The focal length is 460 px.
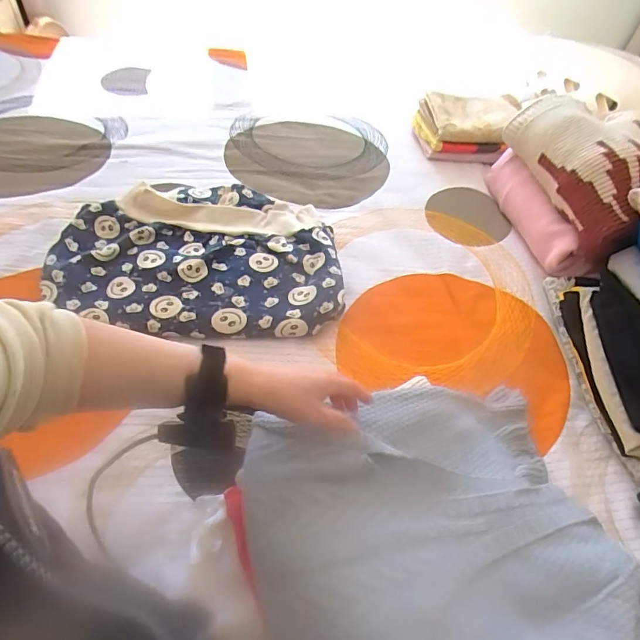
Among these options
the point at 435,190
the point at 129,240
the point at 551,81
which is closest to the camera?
the point at 129,240

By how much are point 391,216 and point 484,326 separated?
0.943ft

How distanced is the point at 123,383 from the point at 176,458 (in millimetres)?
199

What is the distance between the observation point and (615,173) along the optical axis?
698 mm

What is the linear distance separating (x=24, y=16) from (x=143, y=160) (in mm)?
910

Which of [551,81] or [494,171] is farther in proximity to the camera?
[551,81]

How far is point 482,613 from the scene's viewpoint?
1.338ft

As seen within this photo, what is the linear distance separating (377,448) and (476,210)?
62.0 centimetres

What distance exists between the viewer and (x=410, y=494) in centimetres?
48.0

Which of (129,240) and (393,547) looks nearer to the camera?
(393,547)

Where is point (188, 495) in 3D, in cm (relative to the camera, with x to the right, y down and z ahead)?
(-15.6, 20.7, 54.0)

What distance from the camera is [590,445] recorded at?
617mm

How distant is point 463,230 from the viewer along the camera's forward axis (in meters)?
0.866

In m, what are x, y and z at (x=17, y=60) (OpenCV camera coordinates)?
(-0.706, -0.606, 1.067)

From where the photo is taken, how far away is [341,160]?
99.8 cm

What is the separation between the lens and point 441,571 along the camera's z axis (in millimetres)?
434

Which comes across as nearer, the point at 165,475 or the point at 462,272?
the point at 165,475

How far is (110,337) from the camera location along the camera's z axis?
39.0 cm

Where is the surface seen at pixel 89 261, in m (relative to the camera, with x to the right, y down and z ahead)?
(-0.346, -0.088, 0.688)

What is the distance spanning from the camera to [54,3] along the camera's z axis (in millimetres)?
1328

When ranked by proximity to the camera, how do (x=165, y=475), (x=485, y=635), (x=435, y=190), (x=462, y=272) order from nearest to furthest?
(x=485, y=635), (x=165, y=475), (x=462, y=272), (x=435, y=190)

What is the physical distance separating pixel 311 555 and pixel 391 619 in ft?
0.286

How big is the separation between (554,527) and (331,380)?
0.276 metres
